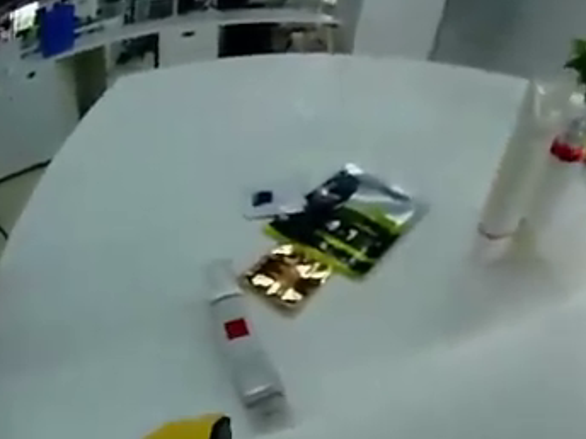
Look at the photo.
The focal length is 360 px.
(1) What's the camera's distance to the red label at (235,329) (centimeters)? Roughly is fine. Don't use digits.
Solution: Twenty-three centimetres.
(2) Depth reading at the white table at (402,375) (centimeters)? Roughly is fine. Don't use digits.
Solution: Twenty-two centimetres.
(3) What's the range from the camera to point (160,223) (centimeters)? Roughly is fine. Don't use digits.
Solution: Thirty-seven centimetres.
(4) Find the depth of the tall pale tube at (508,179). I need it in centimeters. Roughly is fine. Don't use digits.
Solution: Twenty-six centimetres.
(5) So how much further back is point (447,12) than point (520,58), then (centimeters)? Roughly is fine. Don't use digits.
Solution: Sixty-three centimetres.
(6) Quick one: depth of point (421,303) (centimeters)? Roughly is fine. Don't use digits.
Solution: Twenty-seven centimetres.
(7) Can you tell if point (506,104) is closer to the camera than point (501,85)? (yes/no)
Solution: Yes.
